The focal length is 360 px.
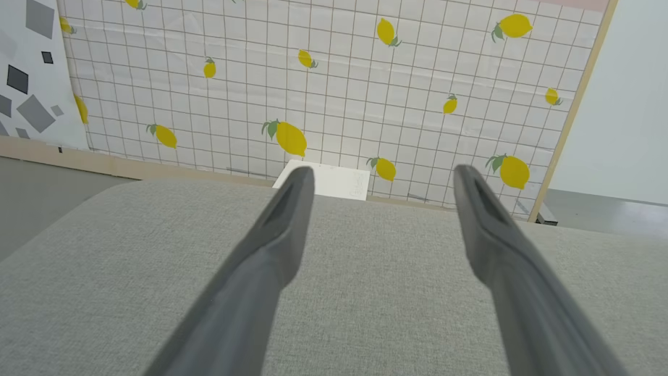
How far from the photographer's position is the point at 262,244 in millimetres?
81

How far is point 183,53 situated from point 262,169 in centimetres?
34.4

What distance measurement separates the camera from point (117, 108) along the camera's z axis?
0.963 metres

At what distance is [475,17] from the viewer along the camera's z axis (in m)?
0.700

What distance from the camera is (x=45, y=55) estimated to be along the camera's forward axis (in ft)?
2.984

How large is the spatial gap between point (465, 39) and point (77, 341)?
2.583 ft

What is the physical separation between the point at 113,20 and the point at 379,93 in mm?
650

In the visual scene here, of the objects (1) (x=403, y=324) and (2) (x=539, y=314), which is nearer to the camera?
(2) (x=539, y=314)

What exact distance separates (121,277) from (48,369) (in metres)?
0.080

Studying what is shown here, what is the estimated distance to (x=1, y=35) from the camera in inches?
35.52

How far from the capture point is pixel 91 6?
0.826 m

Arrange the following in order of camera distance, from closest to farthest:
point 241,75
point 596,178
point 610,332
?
point 610,332 < point 241,75 < point 596,178

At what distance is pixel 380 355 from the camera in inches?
9.94

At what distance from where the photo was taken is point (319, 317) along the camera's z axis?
0.279 m

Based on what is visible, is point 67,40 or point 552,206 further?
point 552,206

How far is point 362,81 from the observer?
0.813 meters

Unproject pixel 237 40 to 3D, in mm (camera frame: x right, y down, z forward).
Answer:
(-223, -344, 811)

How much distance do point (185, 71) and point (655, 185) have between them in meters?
1.403

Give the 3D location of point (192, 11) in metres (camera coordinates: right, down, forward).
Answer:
(-0.321, -0.401, 0.794)

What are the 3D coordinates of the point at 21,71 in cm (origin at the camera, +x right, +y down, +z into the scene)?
(-81.7, -30.5, 94.9)

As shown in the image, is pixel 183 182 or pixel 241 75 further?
pixel 241 75

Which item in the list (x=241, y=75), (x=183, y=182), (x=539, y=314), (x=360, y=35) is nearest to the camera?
(x=539, y=314)

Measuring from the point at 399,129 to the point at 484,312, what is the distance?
24.72 inches
